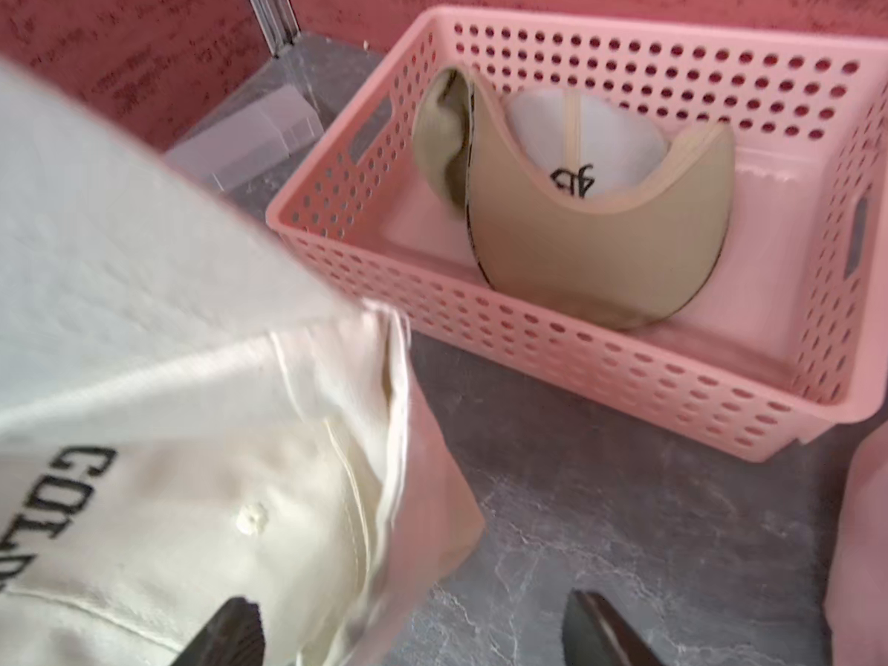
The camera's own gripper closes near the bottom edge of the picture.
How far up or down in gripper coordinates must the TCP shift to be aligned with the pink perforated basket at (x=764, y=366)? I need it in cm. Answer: down: 6.0 centimeters
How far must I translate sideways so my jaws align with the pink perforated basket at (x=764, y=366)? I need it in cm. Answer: right: 21.3 centimeters
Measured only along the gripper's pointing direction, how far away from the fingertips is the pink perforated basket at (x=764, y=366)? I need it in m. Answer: 0.202 meters
